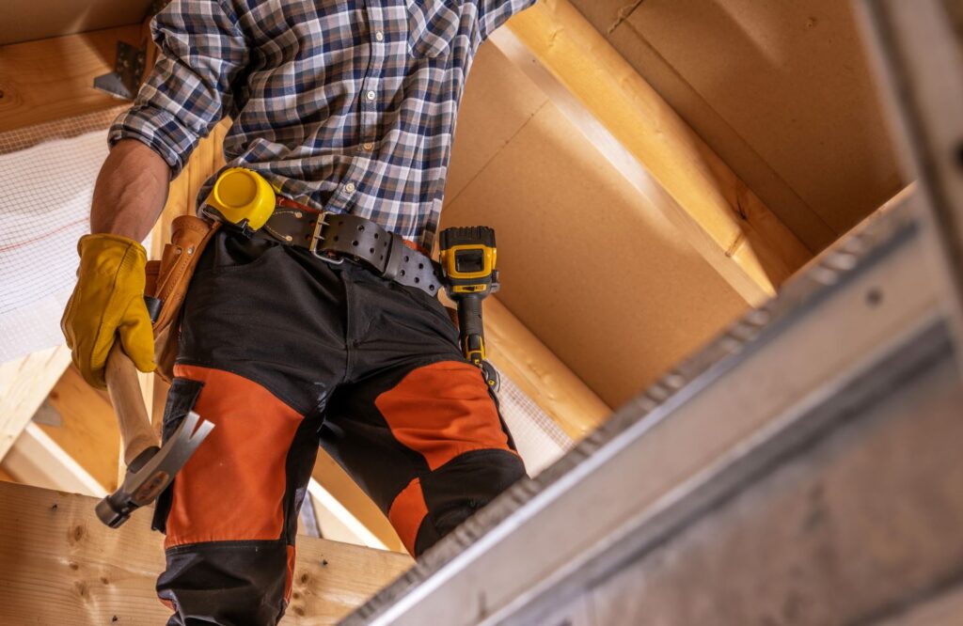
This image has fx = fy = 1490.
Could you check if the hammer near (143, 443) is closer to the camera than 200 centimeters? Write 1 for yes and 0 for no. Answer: 1
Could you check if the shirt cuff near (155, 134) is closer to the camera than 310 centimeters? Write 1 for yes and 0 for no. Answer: 1
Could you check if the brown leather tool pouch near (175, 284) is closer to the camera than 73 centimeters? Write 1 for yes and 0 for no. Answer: 0
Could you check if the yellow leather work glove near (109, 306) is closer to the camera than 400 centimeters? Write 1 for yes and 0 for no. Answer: 1
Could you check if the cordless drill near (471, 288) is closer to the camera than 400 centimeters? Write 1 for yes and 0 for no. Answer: 1
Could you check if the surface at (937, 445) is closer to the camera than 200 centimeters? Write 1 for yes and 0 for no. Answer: 1
